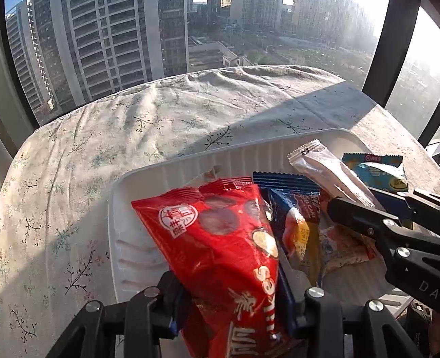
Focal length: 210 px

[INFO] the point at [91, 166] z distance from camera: 210 mm
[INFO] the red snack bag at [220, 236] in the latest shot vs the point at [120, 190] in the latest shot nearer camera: the red snack bag at [220, 236] in the latest shot
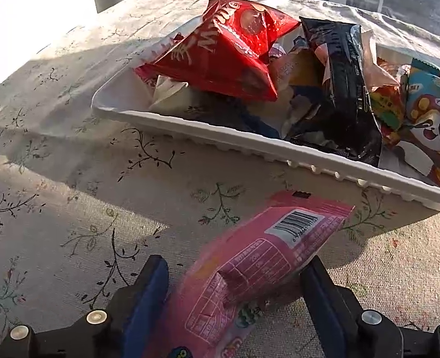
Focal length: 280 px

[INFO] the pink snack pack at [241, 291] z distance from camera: 99 mm
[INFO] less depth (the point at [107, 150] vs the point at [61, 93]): the point at [107, 150]
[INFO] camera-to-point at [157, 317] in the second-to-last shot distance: 63 mm
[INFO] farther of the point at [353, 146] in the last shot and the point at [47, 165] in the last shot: the point at [47, 165] in the last shot
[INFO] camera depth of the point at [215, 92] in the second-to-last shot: 314 mm
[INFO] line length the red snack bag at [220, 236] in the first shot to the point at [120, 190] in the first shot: 108 mm
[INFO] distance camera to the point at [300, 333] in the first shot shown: 56 mm
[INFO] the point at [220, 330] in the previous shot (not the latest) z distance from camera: 68 mm
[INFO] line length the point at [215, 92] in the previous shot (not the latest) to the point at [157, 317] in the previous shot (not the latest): 316 mm
